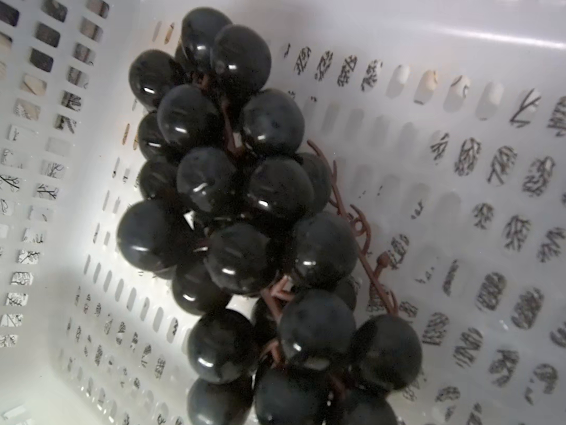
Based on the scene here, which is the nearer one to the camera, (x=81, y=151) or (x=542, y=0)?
(x=542, y=0)

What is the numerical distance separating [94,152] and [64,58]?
0.148 feet

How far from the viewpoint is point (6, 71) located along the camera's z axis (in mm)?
189

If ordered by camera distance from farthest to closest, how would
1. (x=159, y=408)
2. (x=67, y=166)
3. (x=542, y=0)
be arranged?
(x=67, y=166) > (x=159, y=408) > (x=542, y=0)

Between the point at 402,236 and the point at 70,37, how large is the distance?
0.189m

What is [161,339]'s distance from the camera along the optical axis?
0.189m

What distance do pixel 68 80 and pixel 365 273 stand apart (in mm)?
181

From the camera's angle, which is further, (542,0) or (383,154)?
(383,154)

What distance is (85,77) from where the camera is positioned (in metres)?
0.207

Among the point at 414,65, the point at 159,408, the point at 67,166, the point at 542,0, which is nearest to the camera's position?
the point at 542,0

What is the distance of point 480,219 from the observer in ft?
0.353

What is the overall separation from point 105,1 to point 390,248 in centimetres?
18.5

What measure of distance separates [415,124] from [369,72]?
0.085 ft

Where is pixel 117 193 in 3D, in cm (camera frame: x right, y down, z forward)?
(-8.9, -0.9, 20.7)

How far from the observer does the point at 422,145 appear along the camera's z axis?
11.9 centimetres

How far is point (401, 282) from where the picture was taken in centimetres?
11.9

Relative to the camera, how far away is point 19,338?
0.221 m

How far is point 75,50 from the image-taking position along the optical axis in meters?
0.201

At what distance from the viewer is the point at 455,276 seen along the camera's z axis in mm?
111

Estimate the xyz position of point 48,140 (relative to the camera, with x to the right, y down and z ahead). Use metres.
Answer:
(-0.123, -0.034, 0.206)

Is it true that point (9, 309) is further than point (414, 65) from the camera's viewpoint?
Yes

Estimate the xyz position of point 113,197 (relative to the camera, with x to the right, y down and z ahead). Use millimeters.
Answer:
(-92, -6, 208)

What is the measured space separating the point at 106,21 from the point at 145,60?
0.073 m
